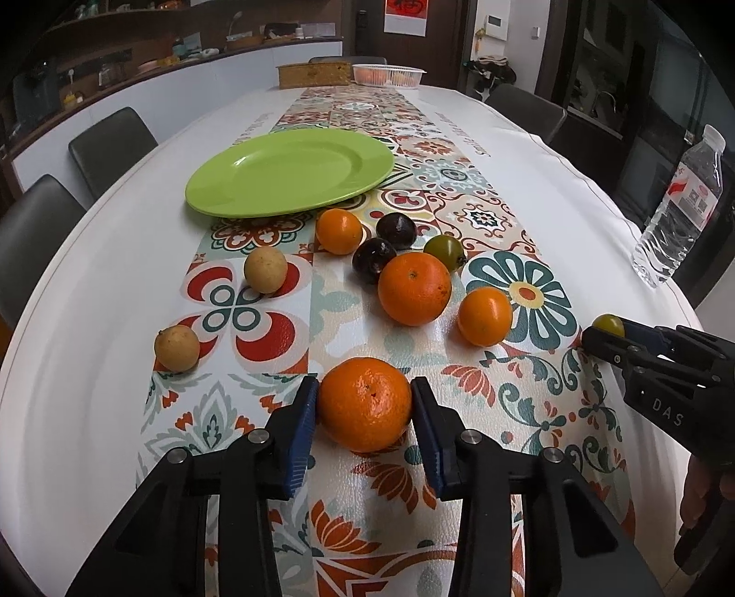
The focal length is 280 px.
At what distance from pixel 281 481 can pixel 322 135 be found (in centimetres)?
37.4

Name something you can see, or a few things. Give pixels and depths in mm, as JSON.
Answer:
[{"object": "orange mandarin", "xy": [364, 411], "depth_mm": 99}, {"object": "white basket", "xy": [388, 76], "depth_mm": 720}, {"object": "bare green plate", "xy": [289, 169], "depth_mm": 272}, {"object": "woven box", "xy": [313, 75], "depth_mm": 714}, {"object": "green fruit", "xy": [444, 250], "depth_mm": 172}]

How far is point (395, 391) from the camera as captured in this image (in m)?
0.105

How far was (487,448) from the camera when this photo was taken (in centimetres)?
6.8

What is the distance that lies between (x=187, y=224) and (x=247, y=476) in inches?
9.87

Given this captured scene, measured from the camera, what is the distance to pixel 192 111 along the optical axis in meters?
1.094

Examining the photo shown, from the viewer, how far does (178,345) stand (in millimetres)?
125

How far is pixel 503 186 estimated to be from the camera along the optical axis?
288 mm

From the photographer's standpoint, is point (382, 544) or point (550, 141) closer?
point (382, 544)

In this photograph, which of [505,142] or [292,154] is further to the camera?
[505,142]

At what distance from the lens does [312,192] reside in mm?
240

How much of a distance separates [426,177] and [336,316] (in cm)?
20.7

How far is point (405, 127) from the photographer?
40.5 cm

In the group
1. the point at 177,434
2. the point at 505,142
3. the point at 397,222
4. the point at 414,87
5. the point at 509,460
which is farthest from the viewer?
the point at 414,87

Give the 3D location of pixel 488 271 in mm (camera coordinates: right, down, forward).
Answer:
(91, -30, 192)

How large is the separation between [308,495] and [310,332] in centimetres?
8.8

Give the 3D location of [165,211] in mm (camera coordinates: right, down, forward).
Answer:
(-220, -112, 242)

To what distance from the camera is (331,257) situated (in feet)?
0.637
